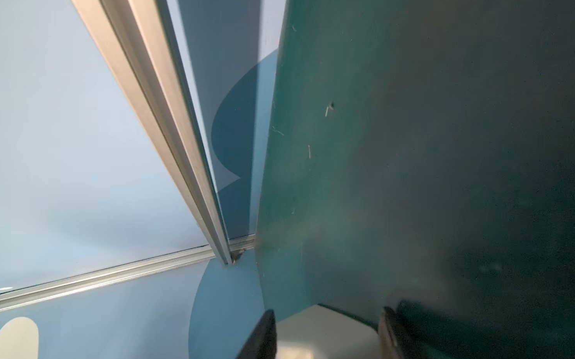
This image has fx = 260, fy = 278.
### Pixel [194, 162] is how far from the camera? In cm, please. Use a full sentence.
The estimated depth of pixel [194, 162] from the camera is 25.9 cm.

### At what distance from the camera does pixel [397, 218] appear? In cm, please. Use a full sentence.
The range from the camera to pixel [397, 218] is 8.5 cm.

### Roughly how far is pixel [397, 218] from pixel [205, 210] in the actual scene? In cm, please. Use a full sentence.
Measured in 3D, the distance from pixel [397, 218] to pixel [205, 210] is 33.8 cm.

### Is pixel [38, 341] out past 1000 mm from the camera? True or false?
False.

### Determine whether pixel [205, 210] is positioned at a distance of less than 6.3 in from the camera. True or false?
False.

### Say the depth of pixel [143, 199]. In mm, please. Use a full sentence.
From where the picture was taken, pixel [143, 199] is about 446 mm away.

